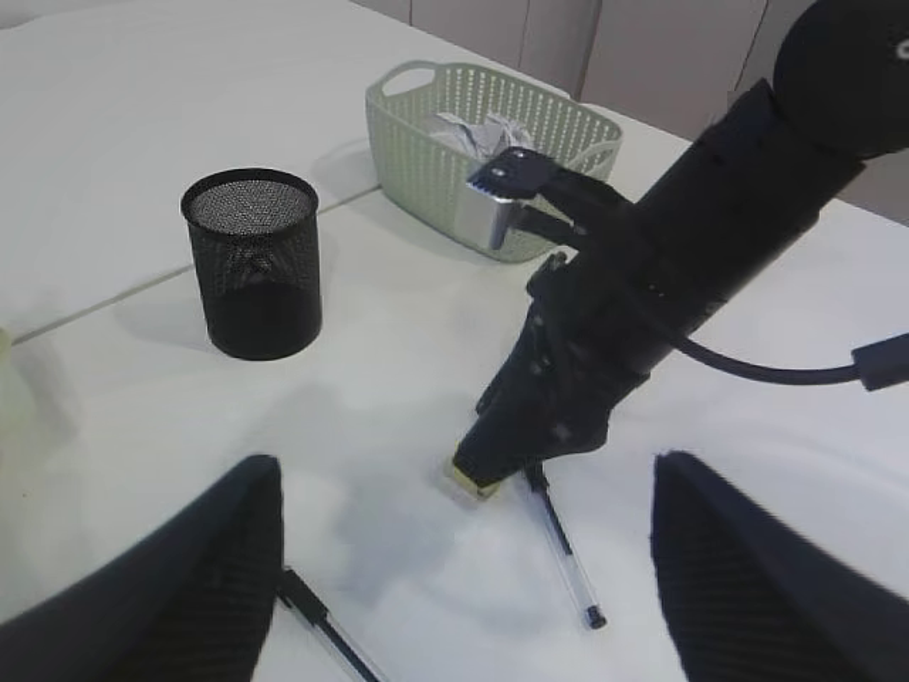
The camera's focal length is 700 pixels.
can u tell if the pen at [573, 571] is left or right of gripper Right
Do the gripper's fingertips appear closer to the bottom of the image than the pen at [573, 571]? No
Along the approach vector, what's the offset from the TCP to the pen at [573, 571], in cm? 20.2 cm
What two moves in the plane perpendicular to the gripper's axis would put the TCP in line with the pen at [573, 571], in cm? 5.9 cm right / 19.0 cm down
